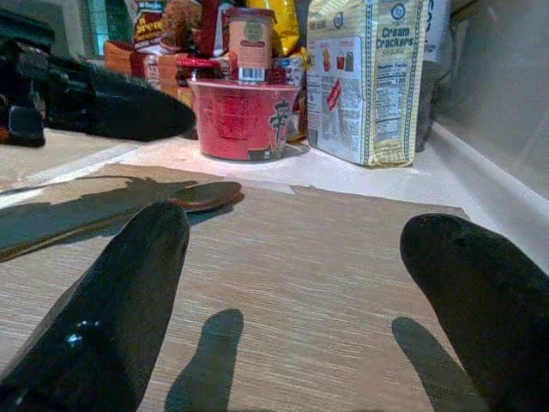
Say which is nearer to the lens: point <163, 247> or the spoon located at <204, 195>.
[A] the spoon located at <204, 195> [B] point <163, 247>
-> B
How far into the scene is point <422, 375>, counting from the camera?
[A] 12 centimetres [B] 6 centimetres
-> A
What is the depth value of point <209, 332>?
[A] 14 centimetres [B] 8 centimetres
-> A
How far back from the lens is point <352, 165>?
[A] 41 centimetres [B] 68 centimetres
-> A
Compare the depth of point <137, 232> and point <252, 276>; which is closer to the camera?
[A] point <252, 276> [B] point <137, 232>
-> B
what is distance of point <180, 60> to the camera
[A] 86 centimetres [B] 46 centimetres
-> B
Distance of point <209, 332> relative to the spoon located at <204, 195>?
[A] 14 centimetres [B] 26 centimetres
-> A
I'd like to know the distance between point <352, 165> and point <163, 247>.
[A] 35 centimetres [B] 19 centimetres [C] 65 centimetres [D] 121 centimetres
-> A
